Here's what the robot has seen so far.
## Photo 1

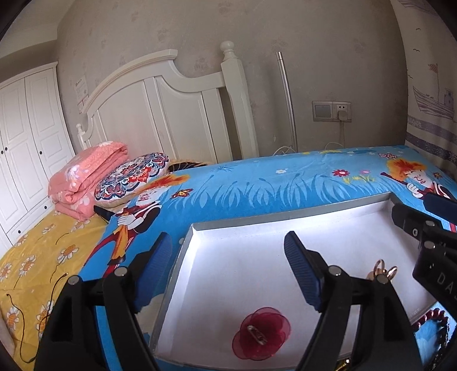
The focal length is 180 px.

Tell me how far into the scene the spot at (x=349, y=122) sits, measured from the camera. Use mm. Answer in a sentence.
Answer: It's roughly 609 mm from the lens.
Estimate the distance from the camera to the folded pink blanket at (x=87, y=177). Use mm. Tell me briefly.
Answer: Estimated at 761 mm.
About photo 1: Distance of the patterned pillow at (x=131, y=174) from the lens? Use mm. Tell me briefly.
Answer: Roughly 611 mm from the viewpoint.
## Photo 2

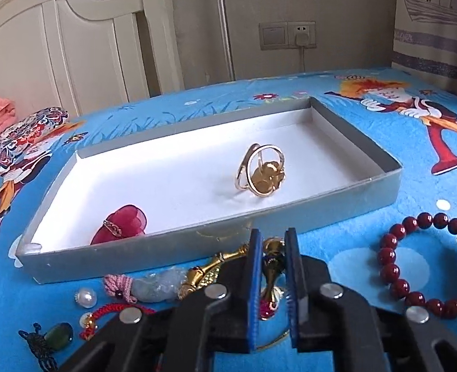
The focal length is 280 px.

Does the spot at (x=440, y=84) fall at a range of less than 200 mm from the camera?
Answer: No.
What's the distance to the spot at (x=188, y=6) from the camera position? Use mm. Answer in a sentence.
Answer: That's 729 mm.
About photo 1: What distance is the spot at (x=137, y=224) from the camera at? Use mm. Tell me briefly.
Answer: Depth: 303 mm.
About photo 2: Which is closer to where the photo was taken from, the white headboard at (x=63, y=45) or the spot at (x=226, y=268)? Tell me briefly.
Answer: The spot at (x=226, y=268), I think.
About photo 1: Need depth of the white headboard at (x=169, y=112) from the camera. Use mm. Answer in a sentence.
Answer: The camera is 826 mm from the white headboard at (x=169, y=112).
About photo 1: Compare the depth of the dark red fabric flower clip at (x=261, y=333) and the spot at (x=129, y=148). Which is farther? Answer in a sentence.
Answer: The spot at (x=129, y=148) is deeper.
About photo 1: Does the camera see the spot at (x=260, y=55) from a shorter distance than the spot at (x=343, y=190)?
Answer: No.
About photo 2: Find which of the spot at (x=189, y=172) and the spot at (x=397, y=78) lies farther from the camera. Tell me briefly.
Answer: The spot at (x=397, y=78), by depth.
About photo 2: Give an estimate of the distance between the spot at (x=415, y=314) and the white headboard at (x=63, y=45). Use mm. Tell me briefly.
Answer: Best guess: 1116 mm.
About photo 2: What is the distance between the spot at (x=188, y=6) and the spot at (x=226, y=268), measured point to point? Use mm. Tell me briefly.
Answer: Looks like 869 mm.
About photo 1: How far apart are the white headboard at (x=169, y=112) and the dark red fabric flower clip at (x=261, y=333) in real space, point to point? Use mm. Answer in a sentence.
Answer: It comes to 923 mm.
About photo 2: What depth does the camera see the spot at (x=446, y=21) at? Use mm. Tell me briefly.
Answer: Roughly 377 mm.
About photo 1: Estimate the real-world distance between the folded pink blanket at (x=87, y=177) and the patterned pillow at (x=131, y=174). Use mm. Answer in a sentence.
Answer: That's roughly 423 mm.
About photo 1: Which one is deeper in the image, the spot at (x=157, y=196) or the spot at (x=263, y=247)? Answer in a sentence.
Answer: The spot at (x=157, y=196) lies farther out.
